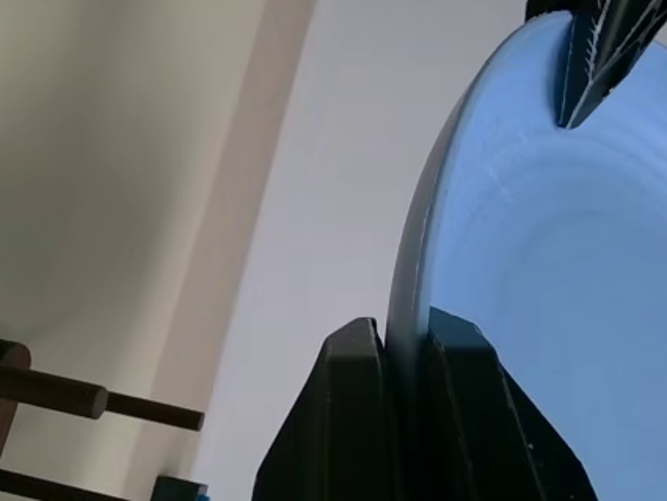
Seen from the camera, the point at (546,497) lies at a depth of 6.1 cm.
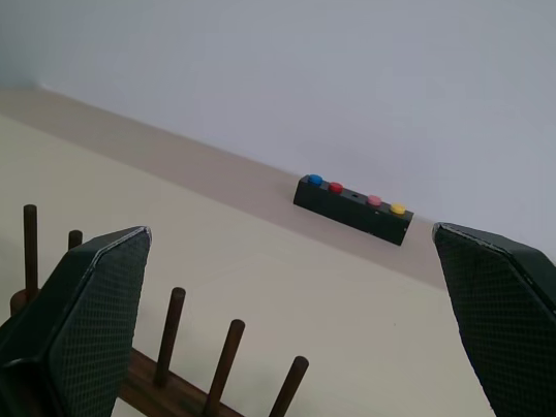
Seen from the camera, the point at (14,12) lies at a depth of 80.5 cm.
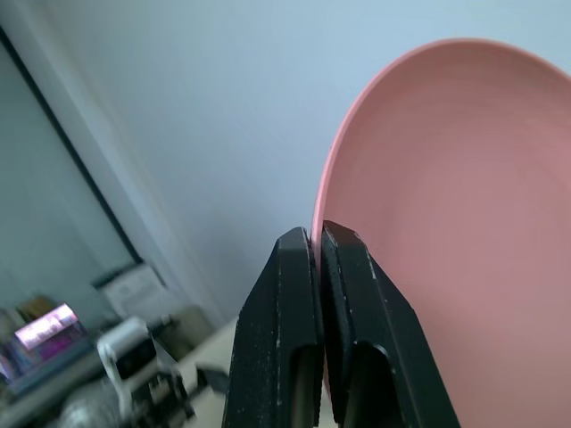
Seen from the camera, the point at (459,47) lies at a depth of 13.4 cm.
